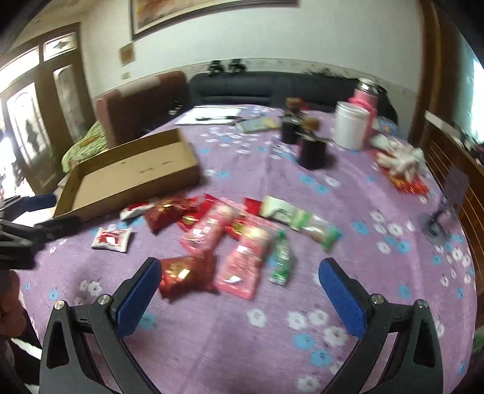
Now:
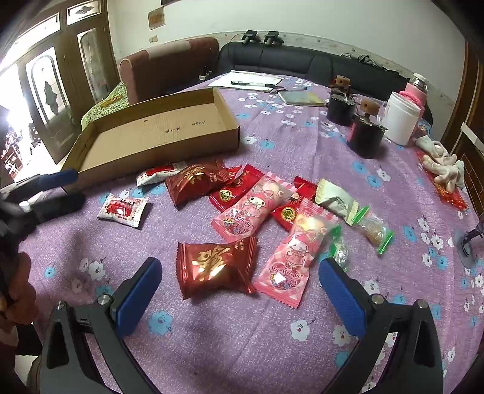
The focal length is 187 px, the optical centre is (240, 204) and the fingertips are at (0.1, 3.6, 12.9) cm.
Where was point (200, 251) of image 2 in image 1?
[172, 263]
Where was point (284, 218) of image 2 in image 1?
[235, 231]
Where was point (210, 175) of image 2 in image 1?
[177, 205]
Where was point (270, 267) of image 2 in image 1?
[225, 269]
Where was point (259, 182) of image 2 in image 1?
[214, 207]
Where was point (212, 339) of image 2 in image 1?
[187, 329]
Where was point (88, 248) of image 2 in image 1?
[86, 272]
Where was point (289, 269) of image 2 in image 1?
[240, 269]
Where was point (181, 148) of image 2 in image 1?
[153, 186]
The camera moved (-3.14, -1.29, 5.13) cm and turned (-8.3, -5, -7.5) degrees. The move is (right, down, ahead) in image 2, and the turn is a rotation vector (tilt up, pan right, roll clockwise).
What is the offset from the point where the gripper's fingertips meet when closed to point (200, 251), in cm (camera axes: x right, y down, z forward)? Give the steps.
In image 1: (172, 263)
Lens distortion: too large to triangulate
Estimated depth ≈ 14.9 cm
Right of the camera ≈ -3.3 cm
Down from the camera ≈ 4.0 cm
Offset = (right, down, depth) - fingertips = (-3.3, 4.0, 14.9) - (0.1, 3.6, 12.9) = (-3.4, 0.4, 2.0) cm
Is that point where the fingertips would close? no
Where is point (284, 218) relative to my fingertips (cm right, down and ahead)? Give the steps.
In image 1: (235, 231)
Lens distortion: small
Without the rotation = (235, 231) rotated by (8.3, 5, 7.5) degrees = (250, 204)
Disparity in x = 250 - 284 = -34 px
Pixels from centre = 250 - 240 = 10 px
Depth = (focal length × move right - pixels from centre × move ahead) / disparity = (187 × (-3.14) - 10 × 5.13) / (-34) = (-587.18 - 51.3) / (-34) = -638.48 / (-34) = 18.8 cm
Right of the camera = (x - centre x) × depth / focal length = (284 - 240) × 18.8 / 187 = 4.4 cm
Down from the camera = (y - centre y) × depth / focal length = (218 - 204) × 18.8 / 187 = 1.4 cm
Offset = (right, down, depth) - fingertips = (4.4, 1.4, 18.8) - (0.1, 3.6, 12.9) = (4.3, -2.2, 5.9) cm
Is that point where the fingertips would close? no
